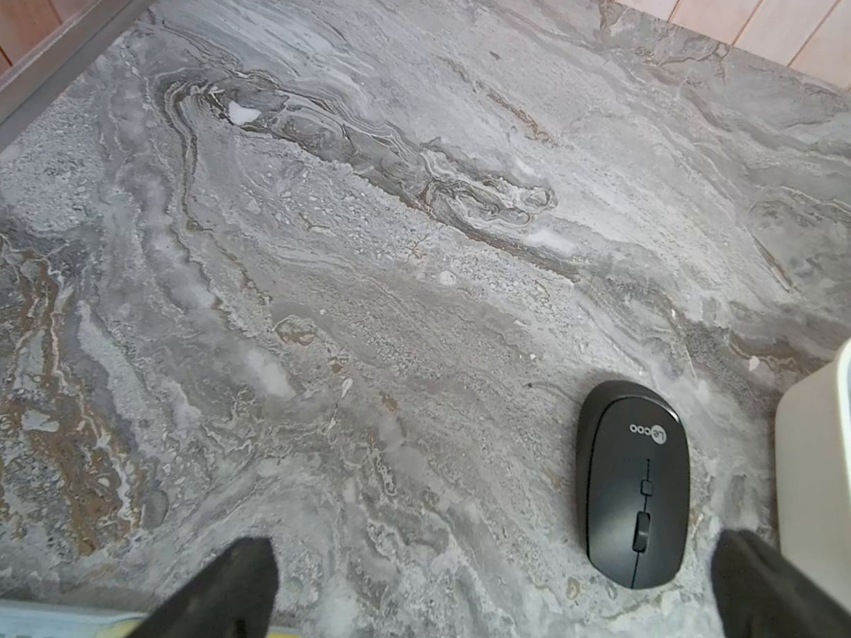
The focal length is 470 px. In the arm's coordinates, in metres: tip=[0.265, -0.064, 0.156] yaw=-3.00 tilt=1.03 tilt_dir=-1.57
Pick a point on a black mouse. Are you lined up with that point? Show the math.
Black mouse: at (633, 459)
Where the gripper would land if lowered straight down: (422, 571)
Error right in the picture ≈ 0.098 m
Error up in the picture ≈ 0.046 m
Picture right, in the arm's axes = (cos(yaw), sin(yaw)) = (cos(-3.00), sin(-3.00)) = (-0.990, -0.141)
Picture up, in the arm's axes = (-sin(yaw), cos(yaw)) = (0.141, -0.990)
Move = error right * picture right + error up * picture up = 0.098 * (-0.990, -0.141) + 0.046 * (0.141, -0.990) = (-0.091, -0.059) m
Goal = tip + move = (0.265, -0.064) + (-0.091, -0.059) = (0.174, -0.123) m
Distance to move = sqrt((-0.091)^2 + (-0.059)^2) = 0.108 m
Lined up (within 0.02 m)? 0.108 >= 0.02, so no
